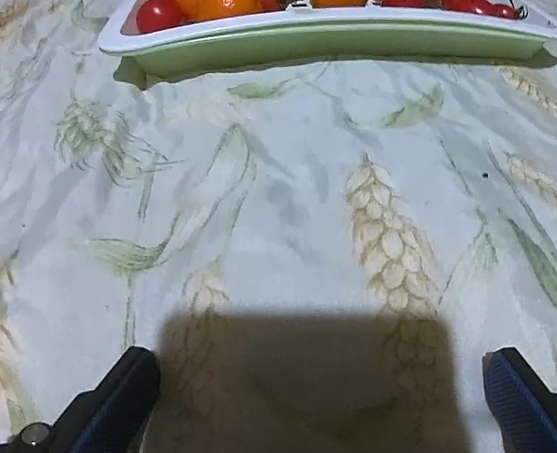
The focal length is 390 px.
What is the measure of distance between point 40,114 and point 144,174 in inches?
4.06

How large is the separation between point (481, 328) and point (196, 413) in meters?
0.088

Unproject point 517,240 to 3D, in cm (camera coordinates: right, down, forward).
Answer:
(8.8, 0.5, 12.7)

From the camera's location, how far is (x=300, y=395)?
3.89 inches

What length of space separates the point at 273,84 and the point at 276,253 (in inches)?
4.13

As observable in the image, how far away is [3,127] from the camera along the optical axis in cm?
19.1

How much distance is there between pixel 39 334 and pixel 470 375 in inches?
5.37

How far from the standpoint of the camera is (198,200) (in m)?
0.145

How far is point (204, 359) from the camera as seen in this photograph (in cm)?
10.7

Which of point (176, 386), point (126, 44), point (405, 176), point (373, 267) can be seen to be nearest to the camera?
point (176, 386)

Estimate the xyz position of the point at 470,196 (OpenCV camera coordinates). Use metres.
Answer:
(0.075, -0.012, 0.141)

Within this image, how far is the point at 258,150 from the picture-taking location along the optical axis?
0.530 ft

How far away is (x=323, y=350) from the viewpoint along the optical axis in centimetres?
10.6

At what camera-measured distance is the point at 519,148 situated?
16.3 centimetres

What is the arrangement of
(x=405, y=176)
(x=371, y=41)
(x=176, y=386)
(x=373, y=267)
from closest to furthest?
1. (x=176, y=386)
2. (x=373, y=267)
3. (x=405, y=176)
4. (x=371, y=41)

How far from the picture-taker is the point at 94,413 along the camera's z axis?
0.074 meters

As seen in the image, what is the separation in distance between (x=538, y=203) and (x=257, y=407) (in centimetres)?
13.6

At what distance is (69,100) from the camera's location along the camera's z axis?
0.669 feet

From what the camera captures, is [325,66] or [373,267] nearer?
[373,267]

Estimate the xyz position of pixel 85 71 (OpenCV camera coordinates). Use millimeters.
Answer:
(-129, -101, 223)

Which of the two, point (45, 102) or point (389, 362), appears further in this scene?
point (45, 102)

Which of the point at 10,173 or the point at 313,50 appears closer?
the point at 10,173

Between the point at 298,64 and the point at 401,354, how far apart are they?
0.537ft
